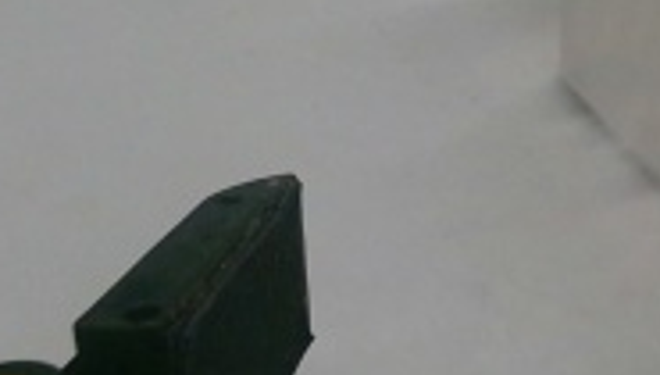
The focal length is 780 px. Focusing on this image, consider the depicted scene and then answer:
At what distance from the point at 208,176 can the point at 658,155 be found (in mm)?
134

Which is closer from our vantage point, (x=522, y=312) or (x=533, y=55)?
(x=522, y=312)

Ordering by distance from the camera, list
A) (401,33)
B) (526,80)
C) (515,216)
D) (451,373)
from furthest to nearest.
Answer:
(401,33), (526,80), (515,216), (451,373)

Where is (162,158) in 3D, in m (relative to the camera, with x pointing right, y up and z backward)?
(-0.048, 0.009, -0.249)

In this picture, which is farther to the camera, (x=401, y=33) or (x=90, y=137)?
(x=401, y=33)

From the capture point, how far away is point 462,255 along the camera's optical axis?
0.212m

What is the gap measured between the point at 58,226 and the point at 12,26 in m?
0.107

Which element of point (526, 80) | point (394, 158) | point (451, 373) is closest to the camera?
point (451, 373)

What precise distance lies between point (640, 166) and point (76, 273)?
0.164 metres

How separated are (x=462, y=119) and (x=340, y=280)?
7.4 centimetres

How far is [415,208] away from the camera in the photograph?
0.740 ft

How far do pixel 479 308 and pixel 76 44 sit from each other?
7.03 inches

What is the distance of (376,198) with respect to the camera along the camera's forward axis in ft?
0.755

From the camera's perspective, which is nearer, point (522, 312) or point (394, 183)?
point (522, 312)

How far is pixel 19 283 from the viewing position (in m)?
0.220

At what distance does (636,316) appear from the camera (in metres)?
0.192

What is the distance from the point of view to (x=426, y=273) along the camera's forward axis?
0.209m

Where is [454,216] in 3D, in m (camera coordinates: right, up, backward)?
(0.036, -0.008, -0.222)

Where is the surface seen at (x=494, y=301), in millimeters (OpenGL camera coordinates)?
(43, -30, -200)

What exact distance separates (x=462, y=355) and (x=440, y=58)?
0.402ft

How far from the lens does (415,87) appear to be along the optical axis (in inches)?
10.45

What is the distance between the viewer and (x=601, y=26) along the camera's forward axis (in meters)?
0.221

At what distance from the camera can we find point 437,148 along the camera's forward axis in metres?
0.243
